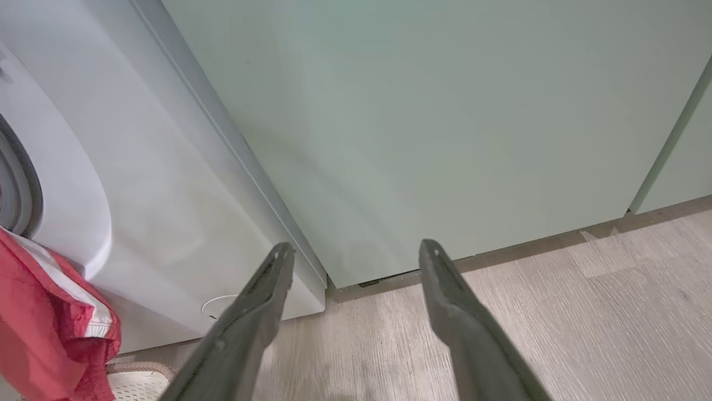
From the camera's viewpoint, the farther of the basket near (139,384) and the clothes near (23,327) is the basket.
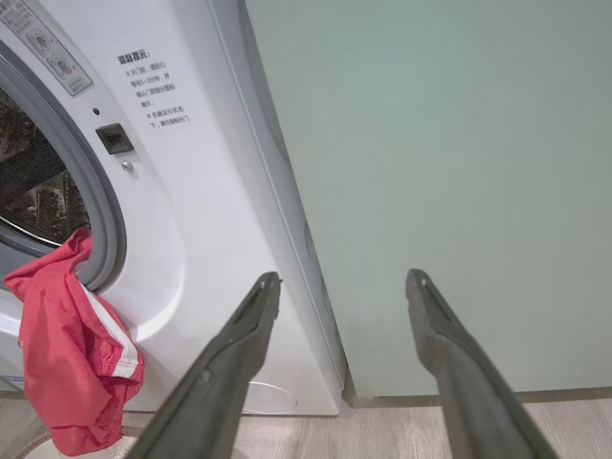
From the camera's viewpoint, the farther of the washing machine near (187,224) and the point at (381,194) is the washing machine near (187,224).
